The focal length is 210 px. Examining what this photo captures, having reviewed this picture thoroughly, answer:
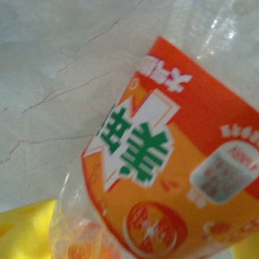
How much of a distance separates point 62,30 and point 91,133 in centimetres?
4.7

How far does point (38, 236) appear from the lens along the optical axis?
0.249 feet

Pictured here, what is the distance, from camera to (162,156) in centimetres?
4.5

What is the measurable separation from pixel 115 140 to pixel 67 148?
2.35 inches

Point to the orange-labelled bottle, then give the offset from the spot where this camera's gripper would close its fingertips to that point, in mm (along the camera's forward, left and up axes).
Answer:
[186,172], offset (-50, -6, 27)

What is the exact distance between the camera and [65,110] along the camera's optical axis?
0.331 feet

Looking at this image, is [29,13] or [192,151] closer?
[192,151]

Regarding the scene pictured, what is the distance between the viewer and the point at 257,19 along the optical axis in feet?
0.257

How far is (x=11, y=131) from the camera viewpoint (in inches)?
4.26

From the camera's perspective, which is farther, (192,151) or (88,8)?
(88,8)

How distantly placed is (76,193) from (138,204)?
0.225ft

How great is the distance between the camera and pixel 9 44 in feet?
0.317

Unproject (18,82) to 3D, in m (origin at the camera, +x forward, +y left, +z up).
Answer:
(0.101, 0.052, 0.022)

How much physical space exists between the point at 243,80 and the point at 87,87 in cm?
6.7

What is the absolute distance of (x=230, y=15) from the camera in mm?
80

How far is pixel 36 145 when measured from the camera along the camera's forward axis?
108mm

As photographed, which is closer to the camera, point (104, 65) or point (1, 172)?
point (104, 65)

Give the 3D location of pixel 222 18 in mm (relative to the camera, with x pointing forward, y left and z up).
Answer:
(80, -36, 44)
